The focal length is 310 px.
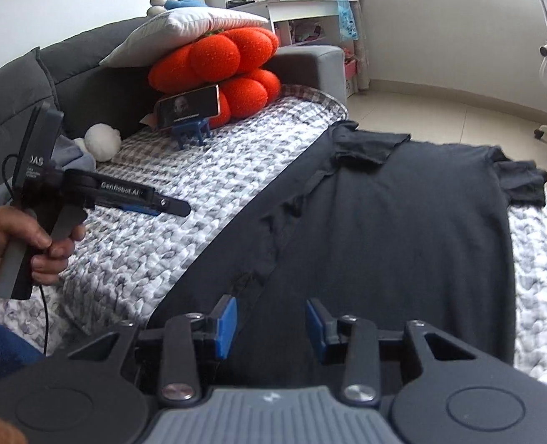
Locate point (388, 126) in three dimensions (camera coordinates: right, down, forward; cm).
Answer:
(63.7, -53.0, 157.6)

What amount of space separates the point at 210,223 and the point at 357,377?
1.198 feet

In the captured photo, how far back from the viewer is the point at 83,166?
573mm

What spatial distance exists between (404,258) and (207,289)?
8.10 inches

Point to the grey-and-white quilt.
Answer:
[192,202]

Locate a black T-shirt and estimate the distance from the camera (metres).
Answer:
(413,227), 0.330 metres

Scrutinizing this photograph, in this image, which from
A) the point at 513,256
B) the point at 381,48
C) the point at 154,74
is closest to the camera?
the point at 513,256

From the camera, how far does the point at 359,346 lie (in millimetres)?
74

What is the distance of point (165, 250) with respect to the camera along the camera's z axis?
1.236 ft

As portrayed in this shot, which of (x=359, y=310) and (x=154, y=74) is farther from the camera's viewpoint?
(x=154, y=74)

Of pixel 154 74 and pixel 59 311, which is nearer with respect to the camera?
pixel 59 311

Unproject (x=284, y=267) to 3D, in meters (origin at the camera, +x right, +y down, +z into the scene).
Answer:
(0.011, 0.048, 0.319)

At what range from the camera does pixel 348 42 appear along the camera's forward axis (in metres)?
1.889

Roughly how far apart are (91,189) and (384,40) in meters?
2.300

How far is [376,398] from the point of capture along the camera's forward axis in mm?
54

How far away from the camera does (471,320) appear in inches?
8.76

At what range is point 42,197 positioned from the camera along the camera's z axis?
21.9cm

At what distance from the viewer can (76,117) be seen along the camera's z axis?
0.771 m

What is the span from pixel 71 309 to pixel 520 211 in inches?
25.51

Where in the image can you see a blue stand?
(191, 131)
